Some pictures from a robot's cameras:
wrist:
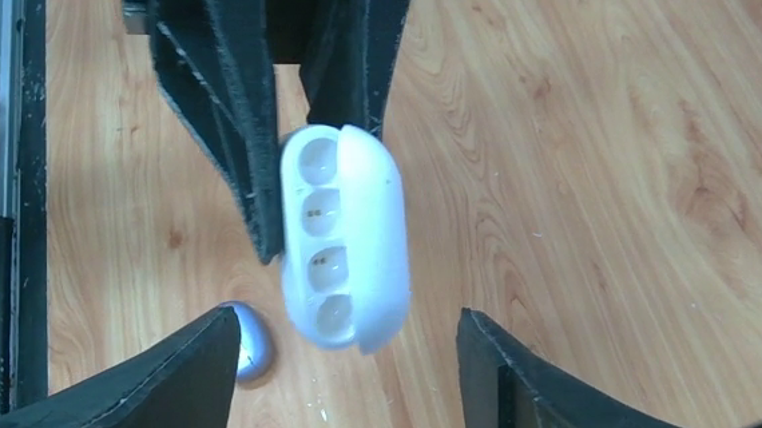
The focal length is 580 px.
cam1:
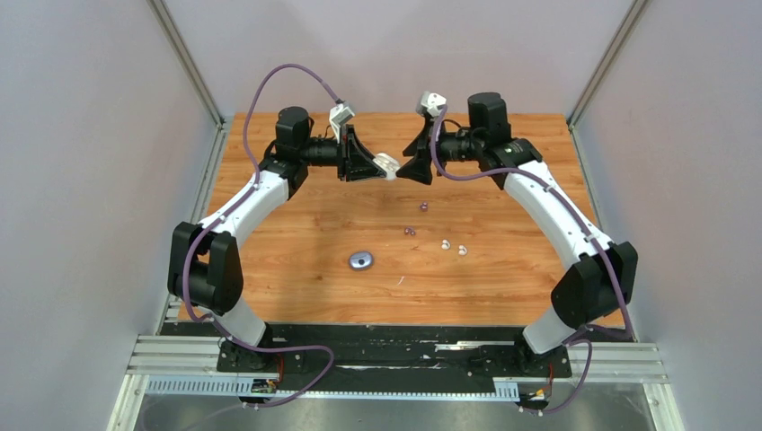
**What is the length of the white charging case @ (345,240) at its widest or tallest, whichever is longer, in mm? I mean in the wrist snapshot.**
around 63 mm

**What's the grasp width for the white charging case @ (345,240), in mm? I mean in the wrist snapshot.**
around 35 mm

